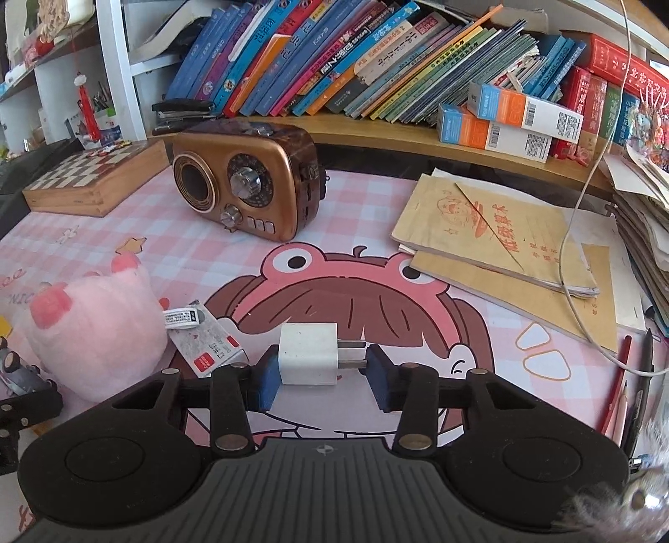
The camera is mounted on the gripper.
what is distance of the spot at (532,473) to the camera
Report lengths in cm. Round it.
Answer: 4 cm.
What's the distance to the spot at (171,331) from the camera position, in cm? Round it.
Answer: It's 17 cm away.
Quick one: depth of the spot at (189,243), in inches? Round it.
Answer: Roughly 10 in.
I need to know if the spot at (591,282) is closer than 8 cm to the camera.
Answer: nope
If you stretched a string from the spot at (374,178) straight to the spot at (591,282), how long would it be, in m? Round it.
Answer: 0.25 m or so.
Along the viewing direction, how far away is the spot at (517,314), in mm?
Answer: I'd say 190 mm.
